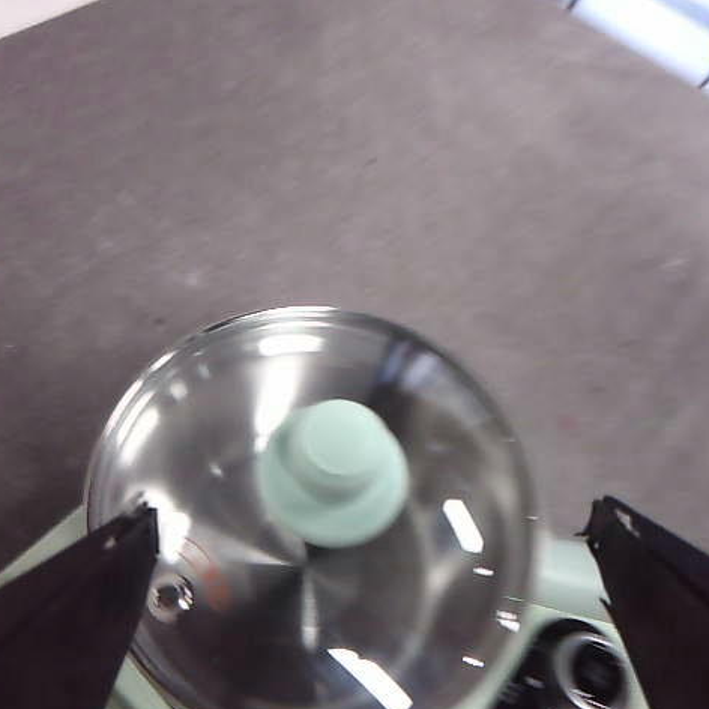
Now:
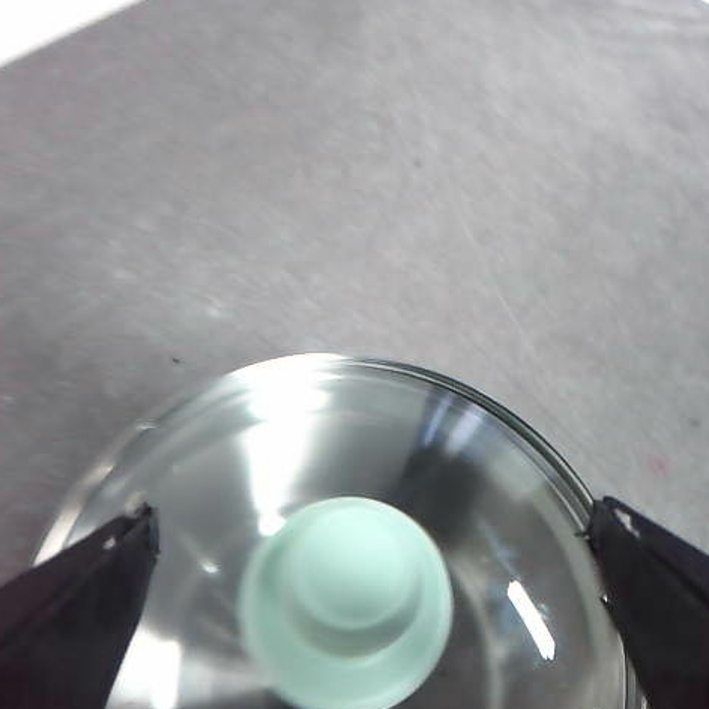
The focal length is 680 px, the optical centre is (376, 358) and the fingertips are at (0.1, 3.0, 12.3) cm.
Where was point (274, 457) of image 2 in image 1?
[267, 389]
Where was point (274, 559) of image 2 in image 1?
[284, 439]
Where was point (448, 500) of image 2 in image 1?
[401, 425]
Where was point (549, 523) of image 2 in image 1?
[482, 453]
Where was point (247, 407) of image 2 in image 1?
[244, 346]
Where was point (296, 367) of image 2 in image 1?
[288, 314]
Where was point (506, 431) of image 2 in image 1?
[454, 378]
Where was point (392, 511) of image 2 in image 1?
[369, 411]
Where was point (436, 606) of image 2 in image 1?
[397, 475]
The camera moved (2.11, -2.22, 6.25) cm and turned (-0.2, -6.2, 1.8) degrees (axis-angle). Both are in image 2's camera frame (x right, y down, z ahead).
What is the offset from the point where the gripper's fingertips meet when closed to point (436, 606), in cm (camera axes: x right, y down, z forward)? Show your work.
Same point in image 1: (397, 475)
Lens distortion: small
Corrected for the turn = (397, 475) rotated by (0.2, 6.2, -1.8) degrees = (475, 472)
Parallax in y = 472 - 606 = -134 px
Pixels from centre = 472 - 358 = 114 px
Depth = (focal length * move down - pixels from centre * move ahead) / parallax = (680 * (-2.22) - 114 * 6.25) / (-134) = (-1509.6 - 712.5) / (-134) = -2222.1 / (-134) = 16.6 cm
Right of the camera = (x - centre x) * depth / focal length = (436 - 376) * 16.6 / 680 = 1.5 cm
Down from the camera = (y - centre y) * depth / focal length = (606 - 358) * 16.6 / 680 = 6.1 cm
From the fingertips = (right, down, depth) - fingertips = (1.5, 6.1, 16.6) - (0.1, 3.0, 12.3) = (1.4, 3.1, 4.3) cm
Would the fingertips close on that exact spot? no
